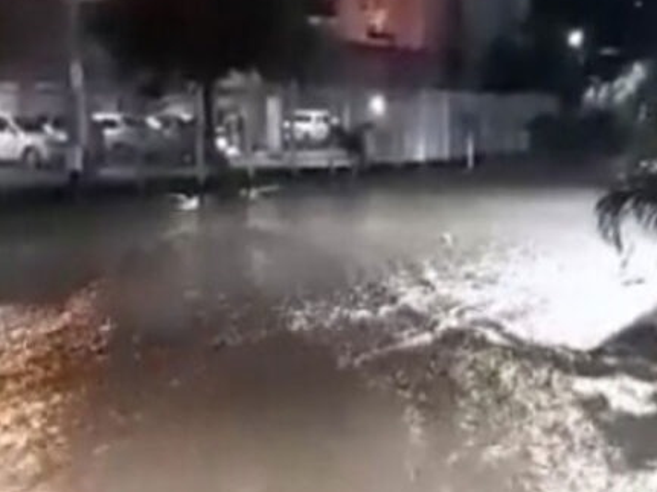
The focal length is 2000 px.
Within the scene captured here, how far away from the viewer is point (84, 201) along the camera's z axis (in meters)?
35.8

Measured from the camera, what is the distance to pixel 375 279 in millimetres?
20716

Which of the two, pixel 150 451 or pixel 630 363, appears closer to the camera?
pixel 150 451

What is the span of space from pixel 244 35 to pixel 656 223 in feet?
95.1

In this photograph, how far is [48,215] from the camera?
3201 cm

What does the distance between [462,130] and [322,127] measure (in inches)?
439

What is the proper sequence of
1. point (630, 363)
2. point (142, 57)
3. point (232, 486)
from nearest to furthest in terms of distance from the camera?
1. point (232, 486)
2. point (630, 363)
3. point (142, 57)

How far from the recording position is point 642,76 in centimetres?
1830

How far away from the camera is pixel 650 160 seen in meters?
15.0

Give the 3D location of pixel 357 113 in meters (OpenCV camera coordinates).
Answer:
(0.87, -4.00, 60.46)

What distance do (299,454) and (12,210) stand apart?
74.0 ft

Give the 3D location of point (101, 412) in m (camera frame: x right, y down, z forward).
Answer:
(-1.34, 0.98, 11.83)

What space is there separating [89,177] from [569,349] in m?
27.1

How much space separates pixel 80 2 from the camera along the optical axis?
44.5m

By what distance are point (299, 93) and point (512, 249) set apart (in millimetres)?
26798

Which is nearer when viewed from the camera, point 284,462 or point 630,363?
point 284,462

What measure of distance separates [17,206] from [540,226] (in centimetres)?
907

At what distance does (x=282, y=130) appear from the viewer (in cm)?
5491

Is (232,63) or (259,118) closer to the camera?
(232,63)

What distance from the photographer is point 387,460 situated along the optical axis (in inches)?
407

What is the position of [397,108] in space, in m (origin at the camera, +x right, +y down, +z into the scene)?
(2.25, -4.51, 65.80)

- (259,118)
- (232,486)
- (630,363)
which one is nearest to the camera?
(232,486)

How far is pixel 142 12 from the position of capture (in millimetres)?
42711
